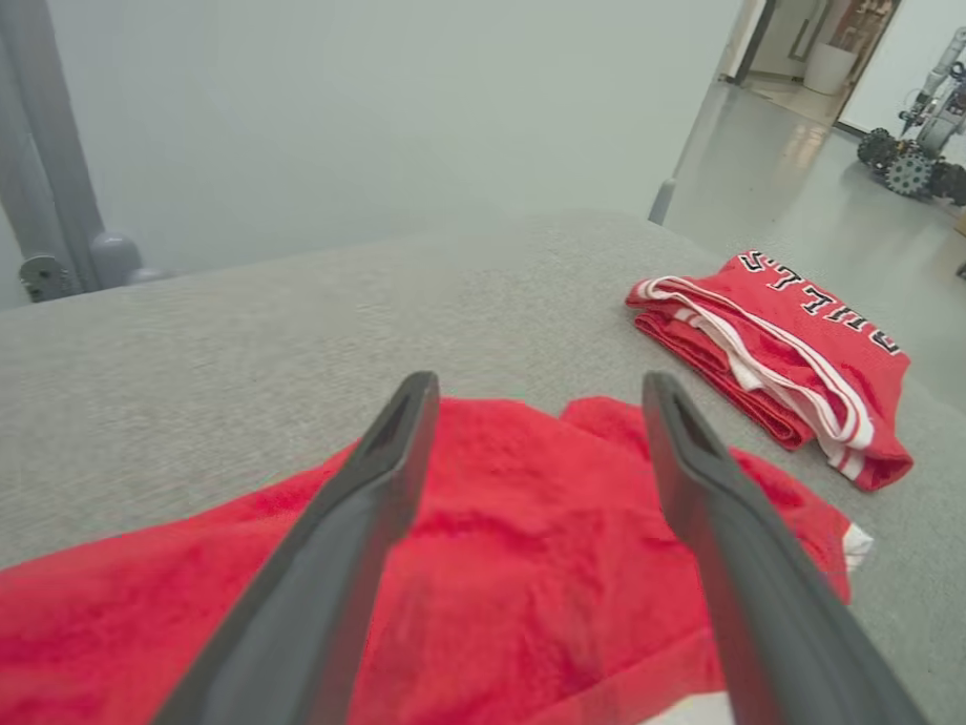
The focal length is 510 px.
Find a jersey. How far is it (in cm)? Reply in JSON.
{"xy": [776, 346], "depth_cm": 34.1}
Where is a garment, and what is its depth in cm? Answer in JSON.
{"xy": [525, 546], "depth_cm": 16.9}
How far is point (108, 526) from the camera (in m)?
0.174
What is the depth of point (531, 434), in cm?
19.8
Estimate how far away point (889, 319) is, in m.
1.613
